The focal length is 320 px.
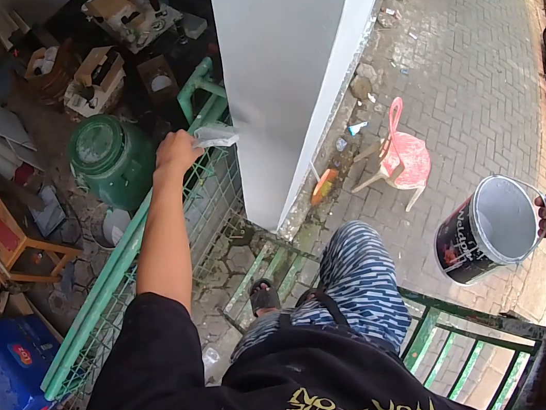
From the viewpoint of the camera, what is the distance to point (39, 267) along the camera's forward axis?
80.56 inches

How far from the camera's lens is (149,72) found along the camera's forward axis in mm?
2426

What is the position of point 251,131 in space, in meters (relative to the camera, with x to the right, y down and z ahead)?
(-0.056, -0.191, 0.818)

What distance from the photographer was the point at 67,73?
1827mm

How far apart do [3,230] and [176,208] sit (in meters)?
1.770

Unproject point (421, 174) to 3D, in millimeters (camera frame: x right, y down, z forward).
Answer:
(1065, -177, 2081)

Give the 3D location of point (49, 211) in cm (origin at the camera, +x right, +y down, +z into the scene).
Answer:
(-187.3, 11.7, 222.1)

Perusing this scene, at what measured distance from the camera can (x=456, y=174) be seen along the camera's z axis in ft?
8.334

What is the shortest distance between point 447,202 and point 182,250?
257.4 cm

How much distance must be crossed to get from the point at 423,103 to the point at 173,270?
118.97 inches

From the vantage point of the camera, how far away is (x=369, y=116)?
267.0cm

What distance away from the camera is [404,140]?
83.72 inches

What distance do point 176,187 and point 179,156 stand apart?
0.062 metres

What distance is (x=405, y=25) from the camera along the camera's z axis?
3109 mm

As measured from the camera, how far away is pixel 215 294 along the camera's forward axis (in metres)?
2.249

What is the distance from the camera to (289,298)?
7.554 feet
